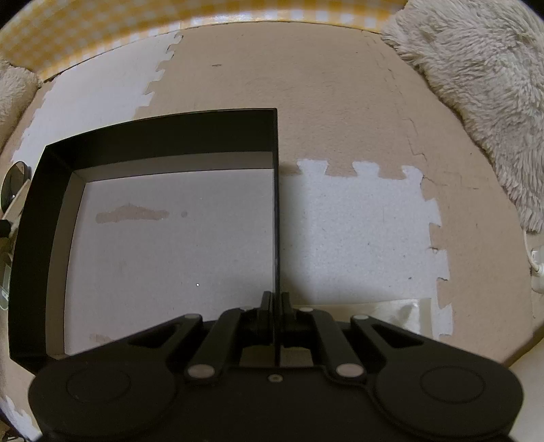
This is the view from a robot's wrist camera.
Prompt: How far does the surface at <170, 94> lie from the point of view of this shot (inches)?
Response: 9.2

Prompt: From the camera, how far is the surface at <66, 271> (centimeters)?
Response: 17.0

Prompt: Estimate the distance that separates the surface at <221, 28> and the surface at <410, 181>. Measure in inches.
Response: 13.6

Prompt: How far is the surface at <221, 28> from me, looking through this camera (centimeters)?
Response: 28.2

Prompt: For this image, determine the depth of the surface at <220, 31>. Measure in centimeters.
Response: 27.9

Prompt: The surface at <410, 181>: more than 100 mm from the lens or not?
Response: yep

